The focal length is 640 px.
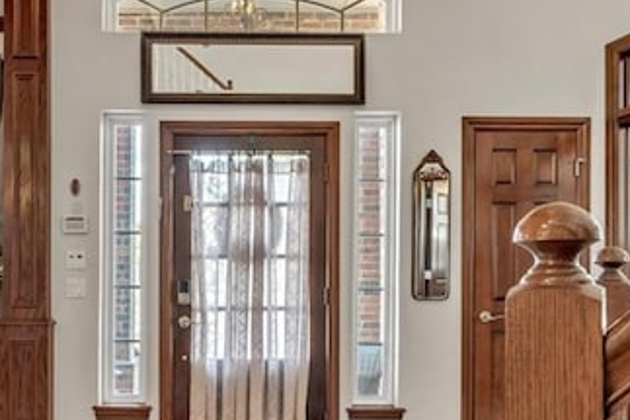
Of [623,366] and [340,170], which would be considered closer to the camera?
[623,366]

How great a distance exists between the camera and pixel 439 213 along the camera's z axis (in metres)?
4.17

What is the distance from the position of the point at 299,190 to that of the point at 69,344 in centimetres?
174

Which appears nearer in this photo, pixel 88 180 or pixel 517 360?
pixel 517 360

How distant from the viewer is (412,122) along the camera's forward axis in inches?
166

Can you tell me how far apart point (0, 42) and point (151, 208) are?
2051mm

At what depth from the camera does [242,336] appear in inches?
155

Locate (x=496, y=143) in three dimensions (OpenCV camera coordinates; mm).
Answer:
(1131, -401, 4315)

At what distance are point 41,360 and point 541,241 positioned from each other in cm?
354

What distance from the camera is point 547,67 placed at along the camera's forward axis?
438cm

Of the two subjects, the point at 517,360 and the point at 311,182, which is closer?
the point at 517,360

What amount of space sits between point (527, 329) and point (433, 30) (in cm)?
378

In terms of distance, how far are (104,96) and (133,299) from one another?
4.20ft

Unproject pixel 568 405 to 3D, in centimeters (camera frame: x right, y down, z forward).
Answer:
(28, 22, 74)

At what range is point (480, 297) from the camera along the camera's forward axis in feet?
13.8

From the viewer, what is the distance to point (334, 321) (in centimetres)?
399

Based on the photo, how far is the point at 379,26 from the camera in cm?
437

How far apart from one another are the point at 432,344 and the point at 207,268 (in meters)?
1.50

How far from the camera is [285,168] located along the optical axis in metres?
4.11

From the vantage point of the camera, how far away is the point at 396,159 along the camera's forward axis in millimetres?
4195

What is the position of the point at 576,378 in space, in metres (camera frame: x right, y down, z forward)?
(0.29, 0.19, 0.75)
